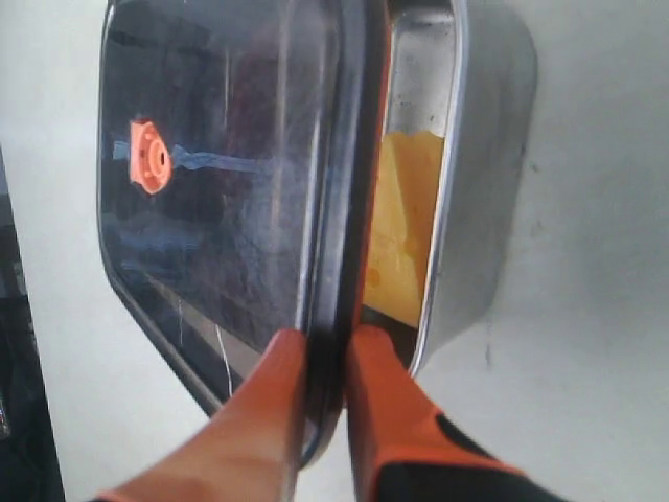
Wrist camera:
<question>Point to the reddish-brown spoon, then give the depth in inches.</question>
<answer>Not visible</answer>
